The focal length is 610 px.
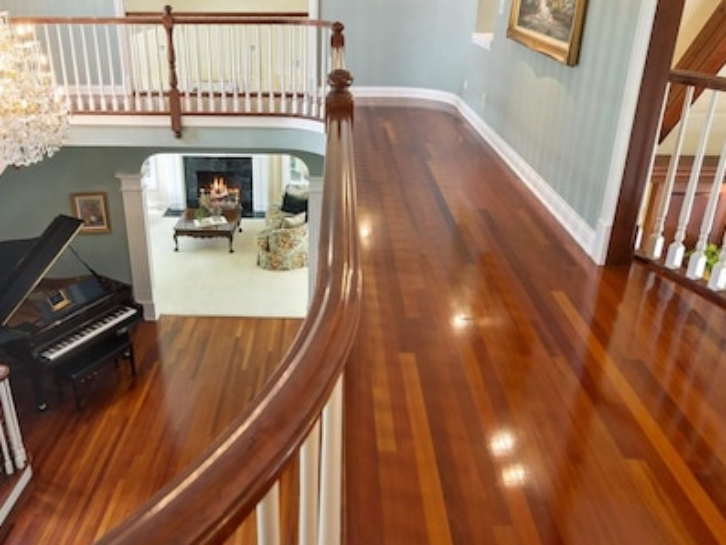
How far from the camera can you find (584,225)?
3.55 m

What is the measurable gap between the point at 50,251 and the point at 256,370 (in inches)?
108

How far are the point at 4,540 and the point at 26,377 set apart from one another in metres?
2.49

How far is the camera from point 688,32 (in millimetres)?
3980

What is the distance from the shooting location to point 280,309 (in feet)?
29.7

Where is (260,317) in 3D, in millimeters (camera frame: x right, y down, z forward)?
(-1491, 639, 8711)

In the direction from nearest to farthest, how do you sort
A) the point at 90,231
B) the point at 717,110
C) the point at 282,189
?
the point at 717,110
the point at 90,231
the point at 282,189

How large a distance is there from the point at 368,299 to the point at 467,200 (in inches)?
65.5

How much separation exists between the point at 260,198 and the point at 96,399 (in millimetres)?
7555

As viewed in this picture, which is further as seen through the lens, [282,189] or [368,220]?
[282,189]

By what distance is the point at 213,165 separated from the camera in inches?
510

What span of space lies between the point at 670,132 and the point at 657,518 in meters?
2.92

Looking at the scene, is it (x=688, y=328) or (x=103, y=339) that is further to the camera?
(x=103, y=339)

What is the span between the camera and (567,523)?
1.72m

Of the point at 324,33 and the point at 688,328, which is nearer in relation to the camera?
the point at 688,328

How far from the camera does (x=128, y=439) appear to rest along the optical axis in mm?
5949

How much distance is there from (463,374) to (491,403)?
18 cm

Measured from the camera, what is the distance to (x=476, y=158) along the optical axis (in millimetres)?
5207

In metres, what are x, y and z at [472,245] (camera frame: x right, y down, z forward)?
(0.60, -0.15, 3.48)

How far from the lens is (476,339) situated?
2.58 m

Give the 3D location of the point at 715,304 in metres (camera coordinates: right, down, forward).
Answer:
(1.56, 0.14, 2.91)

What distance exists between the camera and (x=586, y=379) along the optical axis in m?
2.37

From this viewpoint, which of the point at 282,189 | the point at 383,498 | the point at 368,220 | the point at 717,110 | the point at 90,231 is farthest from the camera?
the point at 282,189
